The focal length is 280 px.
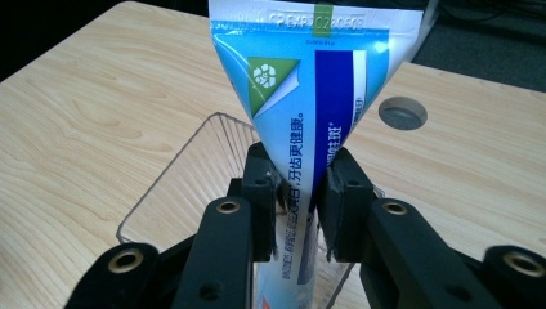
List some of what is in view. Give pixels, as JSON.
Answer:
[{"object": "clear plastic box", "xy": [174, 187]}]

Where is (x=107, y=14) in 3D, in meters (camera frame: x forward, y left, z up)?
(0.511, 0.304, 0.257)

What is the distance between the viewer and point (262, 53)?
0.068 metres

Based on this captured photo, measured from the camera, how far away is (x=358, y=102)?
73 millimetres

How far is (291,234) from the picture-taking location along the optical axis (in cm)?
9.1

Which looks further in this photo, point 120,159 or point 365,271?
point 120,159

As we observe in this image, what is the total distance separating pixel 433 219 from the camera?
9.15 inches

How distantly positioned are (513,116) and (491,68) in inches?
46.32

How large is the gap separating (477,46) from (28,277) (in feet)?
5.415

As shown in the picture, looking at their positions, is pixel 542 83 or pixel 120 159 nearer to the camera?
pixel 120 159

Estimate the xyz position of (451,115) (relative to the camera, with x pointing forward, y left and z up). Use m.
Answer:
(0.292, -0.188, 0.041)

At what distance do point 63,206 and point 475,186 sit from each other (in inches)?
15.61

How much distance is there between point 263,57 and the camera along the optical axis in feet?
0.222

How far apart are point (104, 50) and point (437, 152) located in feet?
1.601

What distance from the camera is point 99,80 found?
0.399 m

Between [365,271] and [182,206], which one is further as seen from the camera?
[182,206]

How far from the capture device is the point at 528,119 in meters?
0.278

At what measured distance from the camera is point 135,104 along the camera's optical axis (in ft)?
1.180
